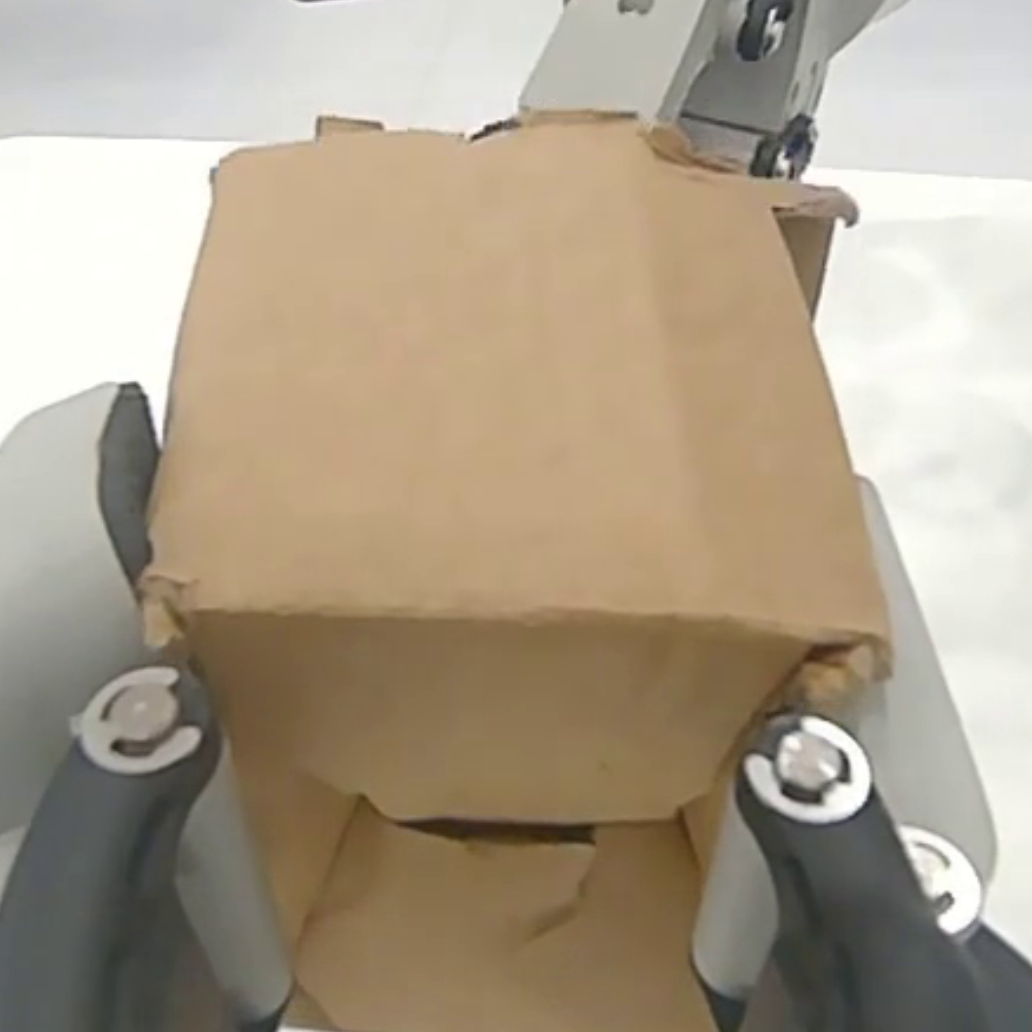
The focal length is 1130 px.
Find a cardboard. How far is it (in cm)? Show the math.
Location: (512, 505)
Edge pixels: (142, 585), (880, 585)
Span in the image = 880 - 142 = 738 px
Physical span ~ 6.3 cm
Distance = focal length * physical span / span in the image = 1130 * 6.3 / 738 = 9.6 cm
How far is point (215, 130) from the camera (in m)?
1.963
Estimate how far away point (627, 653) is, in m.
0.094
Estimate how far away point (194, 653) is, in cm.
9.9
